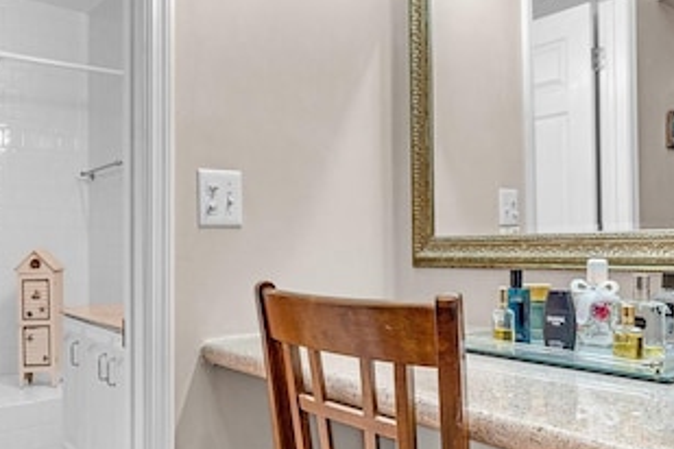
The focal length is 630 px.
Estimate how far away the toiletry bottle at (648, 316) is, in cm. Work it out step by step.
Edge pixels: (646, 275), (656, 358)
Physical span ≈ 13.9 cm
Span in the image = √((656 - 646)² + (358 - 275)²) = 84 px
Depth = focal length × physical span / span in the image = 630 × 13.9 / 84 = 104.2 cm
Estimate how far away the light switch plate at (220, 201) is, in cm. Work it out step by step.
Edge pixels: (220, 168), (220, 228)
Physical span ≈ 12.2 cm
Span in the image = 228 - 168 = 60 px
Depth = focal length × physical span / span in the image = 630 × 12.2 / 60 = 128.1 cm
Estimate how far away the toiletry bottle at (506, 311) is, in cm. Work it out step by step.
Edge pixels: (506, 286), (505, 341)
Physical span ≈ 10.5 cm
Span in the image = √((506 - 505)² + (341 - 286)²) = 55 px
Depth = focal length × physical span / span in the image = 630 × 10.5 / 55 = 120.3 cm
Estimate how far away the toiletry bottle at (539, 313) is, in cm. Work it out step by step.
Edge pixels: (538, 284), (538, 343)
Physical span ≈ 11.5 cm
Span in the image = 343 - 284 = 59 px
Depth = focal length × physical span / span in the image = 630 × 11.5 / 59 = 122.8 cm
